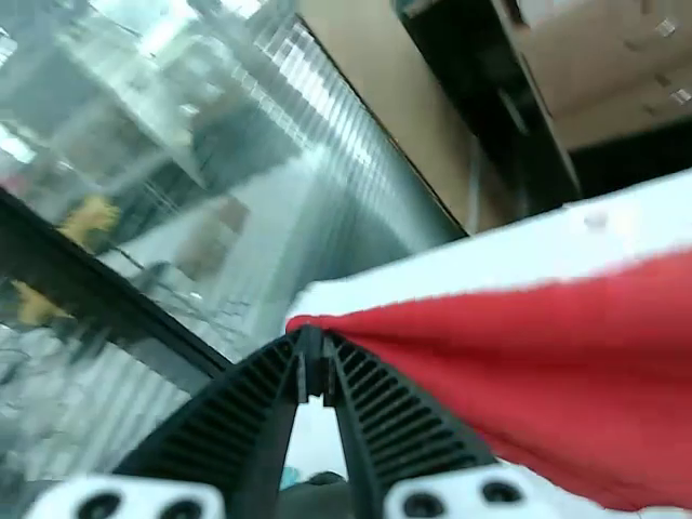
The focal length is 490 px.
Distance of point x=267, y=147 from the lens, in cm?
about 115.0 cm

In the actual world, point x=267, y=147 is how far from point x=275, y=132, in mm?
about 56 mm

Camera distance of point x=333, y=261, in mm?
about 1230 mm

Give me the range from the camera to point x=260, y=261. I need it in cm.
about 104.0 cm

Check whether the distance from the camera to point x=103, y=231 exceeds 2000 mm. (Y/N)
N

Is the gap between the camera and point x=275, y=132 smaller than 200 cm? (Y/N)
Y

